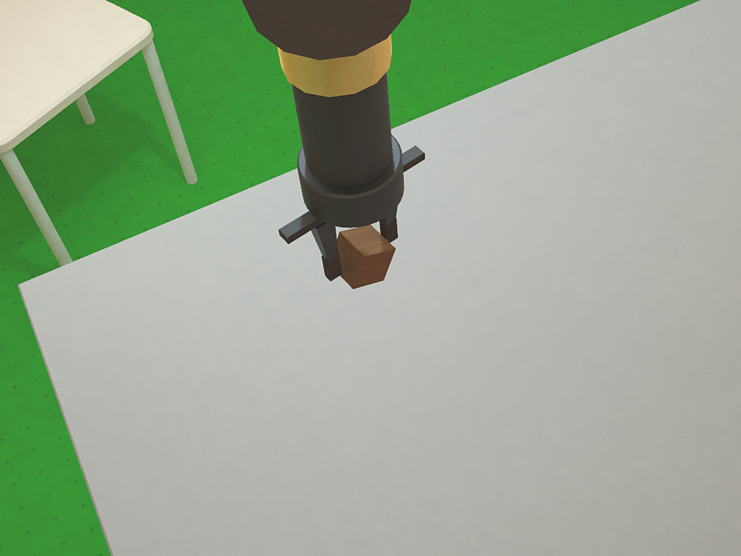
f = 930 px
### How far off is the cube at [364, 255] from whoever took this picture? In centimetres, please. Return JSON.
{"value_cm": 58.3}

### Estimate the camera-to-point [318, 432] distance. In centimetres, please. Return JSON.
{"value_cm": 81.4}

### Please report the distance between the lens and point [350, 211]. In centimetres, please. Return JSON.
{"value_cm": 52.3}

